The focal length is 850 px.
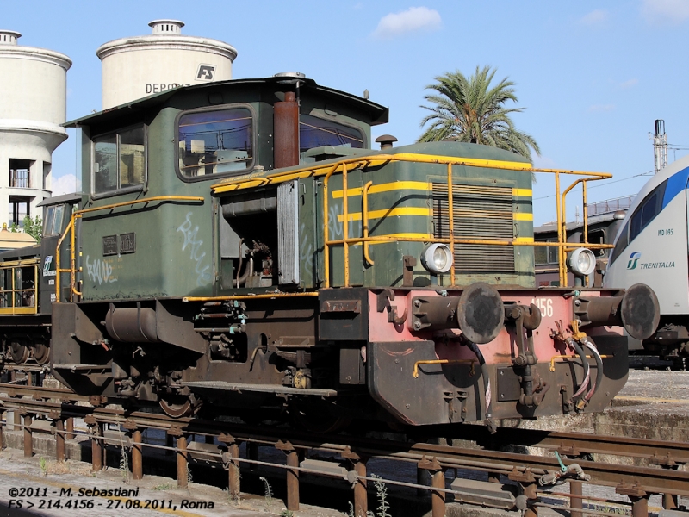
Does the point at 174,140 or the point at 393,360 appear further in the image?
the point at 174,140

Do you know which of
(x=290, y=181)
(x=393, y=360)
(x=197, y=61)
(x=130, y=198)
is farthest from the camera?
(x=197, y=61)

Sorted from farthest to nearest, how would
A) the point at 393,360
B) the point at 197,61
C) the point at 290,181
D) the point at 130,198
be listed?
1. the point at 197,61
2. the point at 130,198
3. the point at 290,181
4. the point at 393,360

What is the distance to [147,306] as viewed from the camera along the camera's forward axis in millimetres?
9367

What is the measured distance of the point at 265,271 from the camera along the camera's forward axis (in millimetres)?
8875

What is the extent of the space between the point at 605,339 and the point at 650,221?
9896mm

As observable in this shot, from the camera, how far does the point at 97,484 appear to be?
9.13 m

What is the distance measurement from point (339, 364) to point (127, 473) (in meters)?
3.61

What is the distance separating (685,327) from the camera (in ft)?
55.4

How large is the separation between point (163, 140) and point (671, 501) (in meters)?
6.06

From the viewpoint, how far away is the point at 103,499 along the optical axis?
327 inches

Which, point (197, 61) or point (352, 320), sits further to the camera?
point (197, 61)

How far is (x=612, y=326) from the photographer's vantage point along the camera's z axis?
7.96 m

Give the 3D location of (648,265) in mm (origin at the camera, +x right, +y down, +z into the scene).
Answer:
(6145, 148, 17109)

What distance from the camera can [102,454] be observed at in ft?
34.6

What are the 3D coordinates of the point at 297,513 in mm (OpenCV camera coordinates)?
(-433, 2354, 7793)

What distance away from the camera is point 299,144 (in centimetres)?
903

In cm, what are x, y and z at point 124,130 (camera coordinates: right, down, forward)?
(-254, -148, 976)

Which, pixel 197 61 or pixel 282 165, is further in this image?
pixel 197 61

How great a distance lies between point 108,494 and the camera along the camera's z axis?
8555mm

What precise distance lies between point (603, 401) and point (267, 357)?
128 inches

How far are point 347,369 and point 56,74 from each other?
157ft

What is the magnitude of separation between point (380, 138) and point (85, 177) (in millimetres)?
4093
